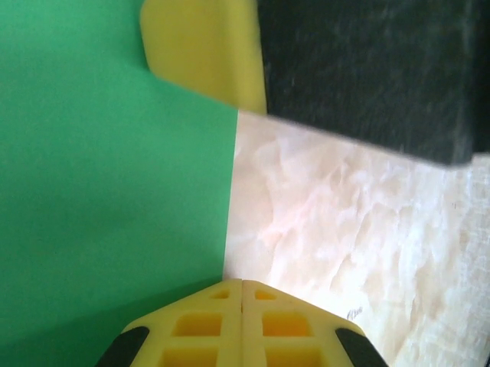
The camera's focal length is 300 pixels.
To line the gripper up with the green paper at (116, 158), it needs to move 3.0 centimetres to the left.
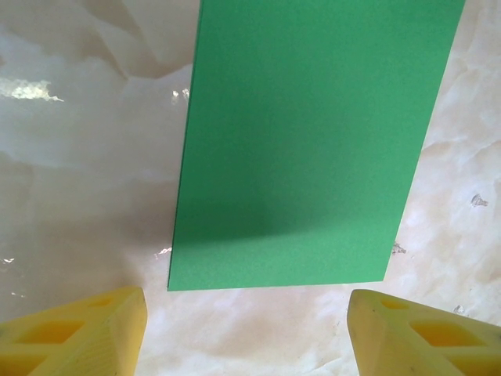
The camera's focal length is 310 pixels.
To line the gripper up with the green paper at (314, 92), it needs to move 2.2 centimetres to the right.
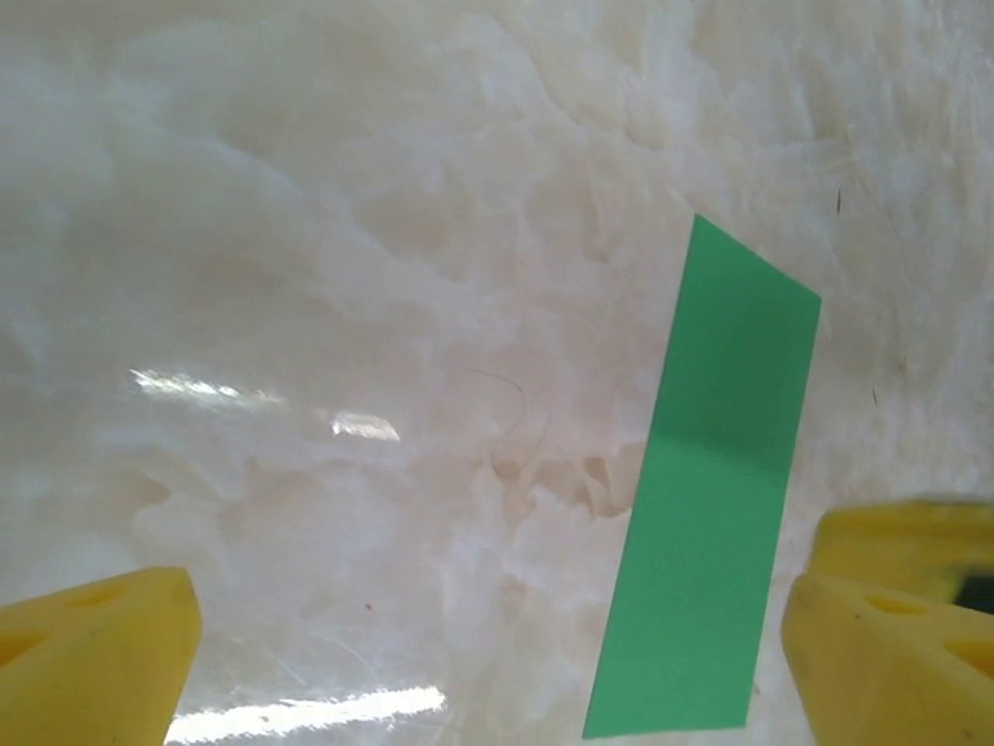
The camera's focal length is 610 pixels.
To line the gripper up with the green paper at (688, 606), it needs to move 7.6 centimetres to the right.
